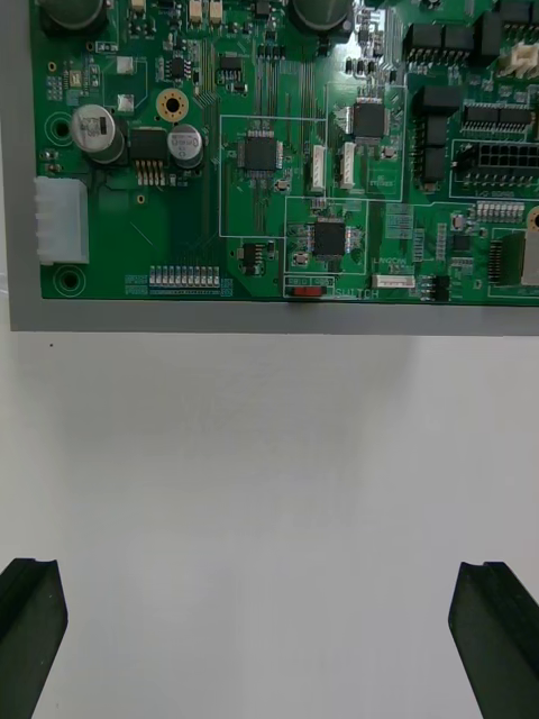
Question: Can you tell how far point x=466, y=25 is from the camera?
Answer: 13.2 cm

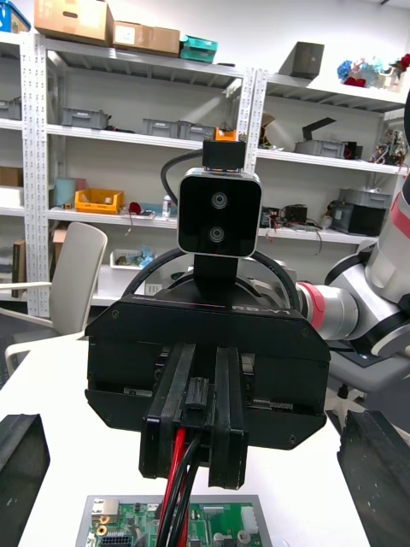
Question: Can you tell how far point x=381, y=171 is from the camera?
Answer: 259.8 cm

